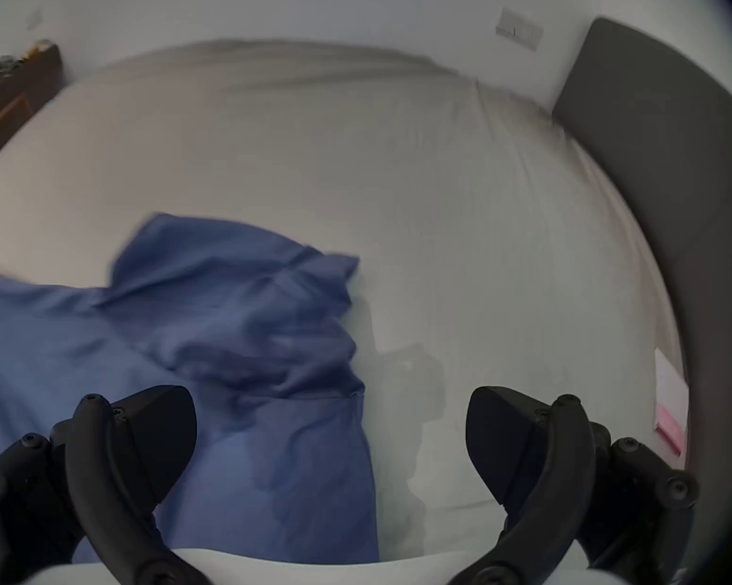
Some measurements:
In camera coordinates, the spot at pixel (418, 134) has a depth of 0.379m.
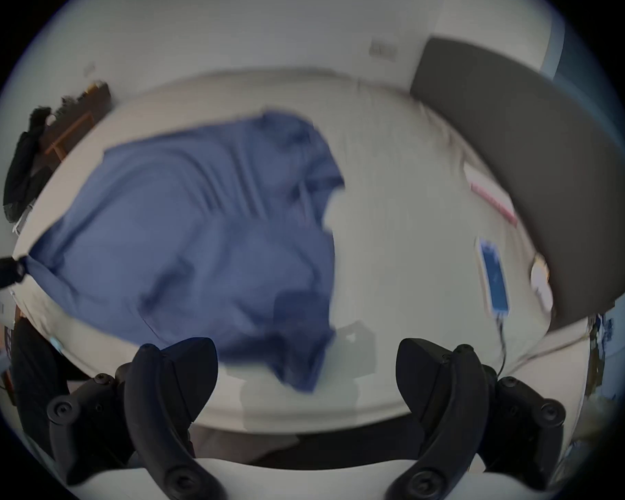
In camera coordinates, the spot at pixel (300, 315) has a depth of 0.205m.
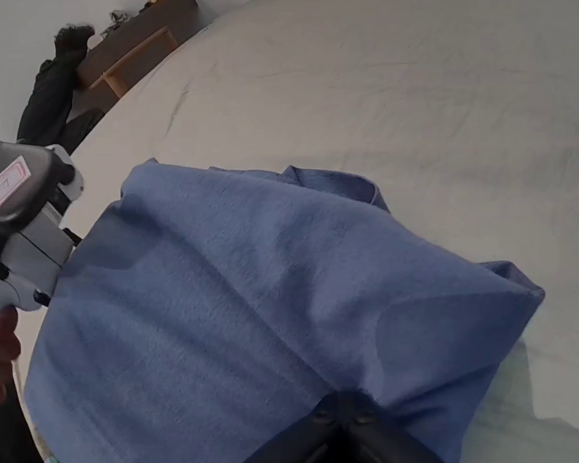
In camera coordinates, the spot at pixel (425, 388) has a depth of 0.086m.
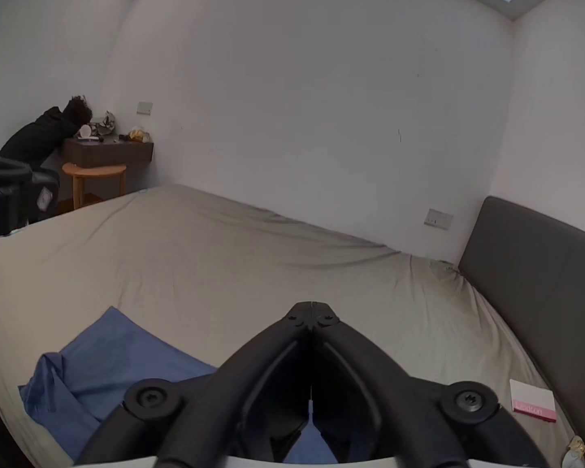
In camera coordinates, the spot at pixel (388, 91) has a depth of 1.030m.
